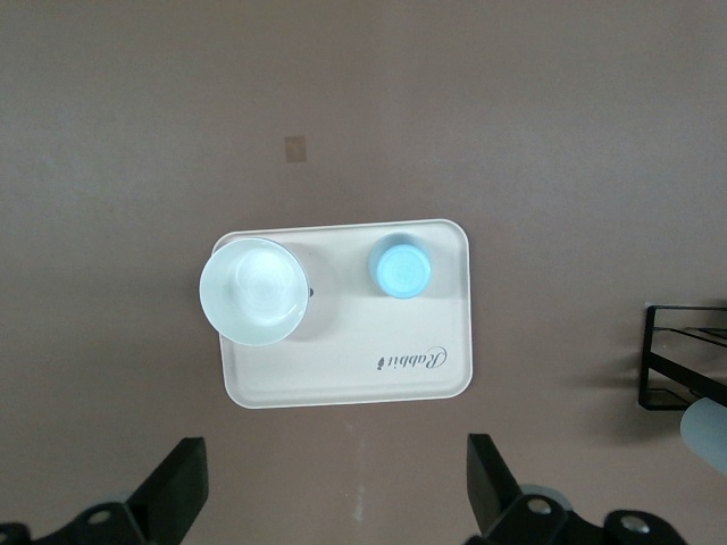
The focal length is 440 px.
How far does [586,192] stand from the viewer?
0.520 meters

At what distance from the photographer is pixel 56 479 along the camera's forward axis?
1.880 ft

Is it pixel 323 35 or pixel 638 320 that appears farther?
pixel 638 320

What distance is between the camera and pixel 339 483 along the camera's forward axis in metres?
0.570

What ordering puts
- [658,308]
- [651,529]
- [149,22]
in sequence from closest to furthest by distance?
[651,529] → [149,22] → [658,308]

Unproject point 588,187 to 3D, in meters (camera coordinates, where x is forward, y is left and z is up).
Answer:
(0.519, -0.263, 0.106)

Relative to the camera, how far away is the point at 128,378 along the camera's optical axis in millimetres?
555

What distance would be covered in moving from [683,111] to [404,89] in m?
0.325

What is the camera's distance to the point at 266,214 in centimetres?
52.7

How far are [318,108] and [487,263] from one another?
0.892 ft

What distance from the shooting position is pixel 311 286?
535 mm

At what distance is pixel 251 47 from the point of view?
502 millimetres

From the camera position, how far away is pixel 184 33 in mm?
501

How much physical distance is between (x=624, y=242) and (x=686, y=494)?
34.3 centimetres

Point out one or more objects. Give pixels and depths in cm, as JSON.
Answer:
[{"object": "white bowl", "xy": [255, 290], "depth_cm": 51.5}, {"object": "tray", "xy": [341, 363], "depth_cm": 54.8}, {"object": "light blue cup", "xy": [400, 268], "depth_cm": 42.3}]

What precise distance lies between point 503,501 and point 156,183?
529mm

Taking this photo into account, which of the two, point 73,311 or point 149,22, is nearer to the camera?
point 149,22

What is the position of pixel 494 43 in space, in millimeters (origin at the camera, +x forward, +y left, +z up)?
(499, -146, 267)
